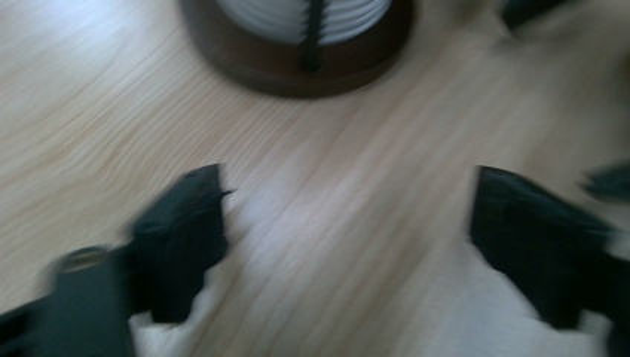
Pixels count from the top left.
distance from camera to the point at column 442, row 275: 11.0 cm
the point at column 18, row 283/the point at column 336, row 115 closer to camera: The point at column 18, row 283
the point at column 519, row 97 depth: 14.9 cm
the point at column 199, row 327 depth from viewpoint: 9.4 cm
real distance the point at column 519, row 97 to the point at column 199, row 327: 16.2 cm
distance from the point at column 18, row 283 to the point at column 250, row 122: 8.5 cm
